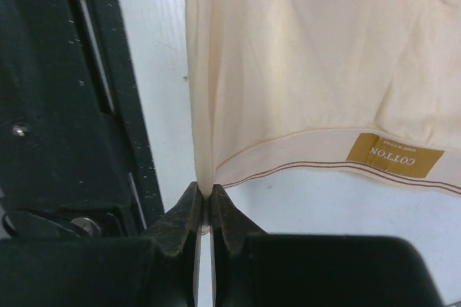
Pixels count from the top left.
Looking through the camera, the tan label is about 20.0 cm away.
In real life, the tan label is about 5.8 cm long.
